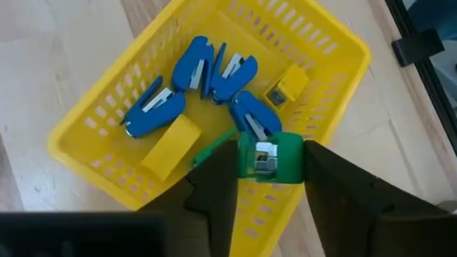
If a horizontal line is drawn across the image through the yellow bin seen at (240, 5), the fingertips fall below it.
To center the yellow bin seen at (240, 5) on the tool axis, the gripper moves 1.4 cm left and 4.7 cm up.
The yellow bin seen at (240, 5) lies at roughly 20.9 cm from the camera.
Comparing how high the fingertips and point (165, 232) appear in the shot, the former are higher.
